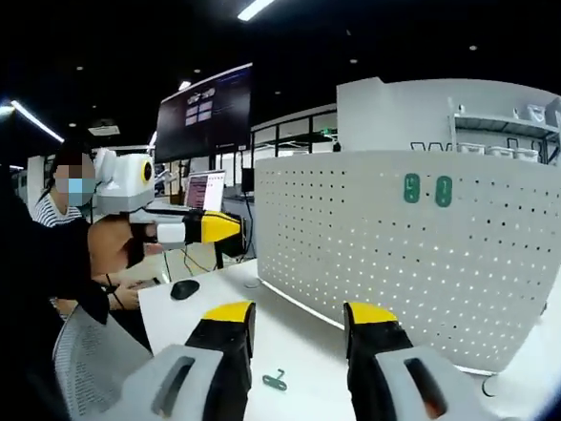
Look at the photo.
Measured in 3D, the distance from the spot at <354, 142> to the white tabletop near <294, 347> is 291.6 cm.
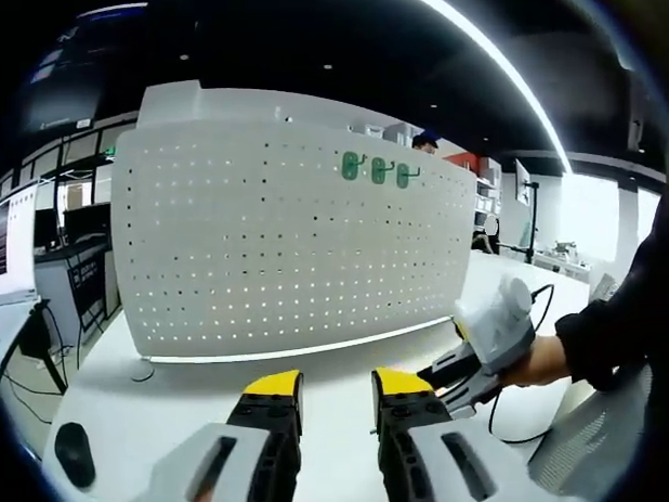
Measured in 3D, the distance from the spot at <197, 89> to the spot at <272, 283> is 302.4 cm.
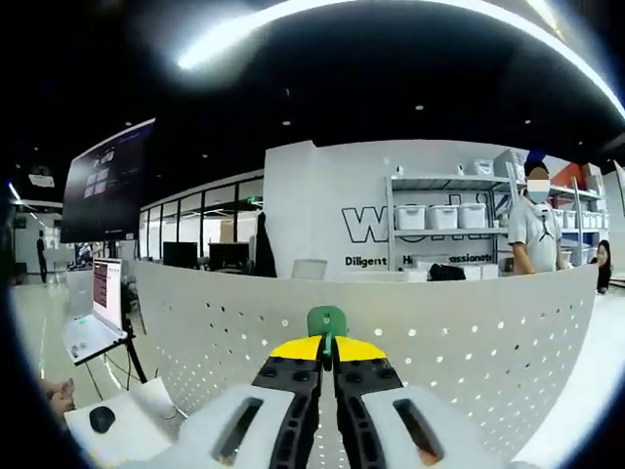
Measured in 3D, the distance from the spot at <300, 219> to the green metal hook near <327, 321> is 262.4 cm.
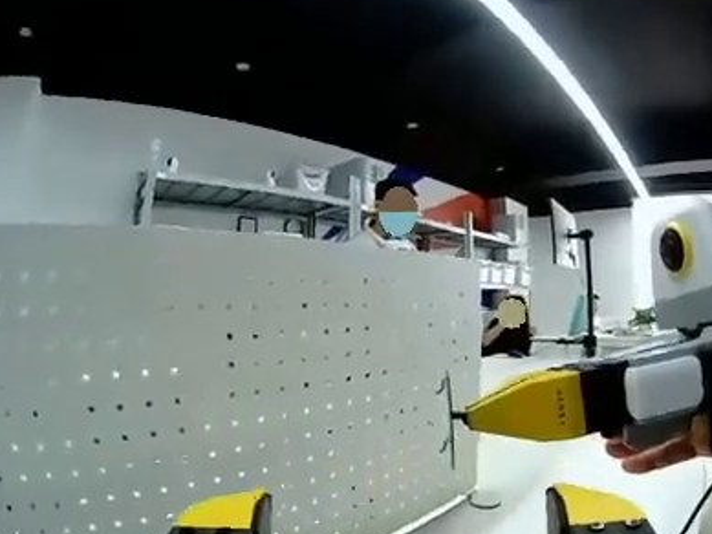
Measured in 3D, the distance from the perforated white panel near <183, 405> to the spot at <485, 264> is 386.6 cm.
